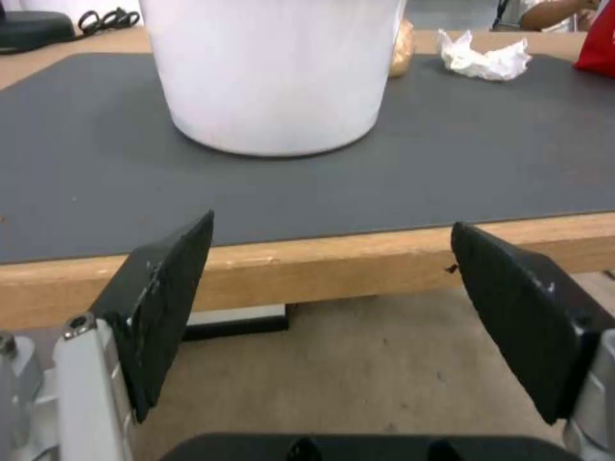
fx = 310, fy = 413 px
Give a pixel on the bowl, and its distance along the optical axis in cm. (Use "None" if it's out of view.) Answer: 273,70, 19.3 centimetres
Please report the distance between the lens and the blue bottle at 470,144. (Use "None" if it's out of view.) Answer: None
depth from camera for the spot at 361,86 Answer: ~23.0 centimetres
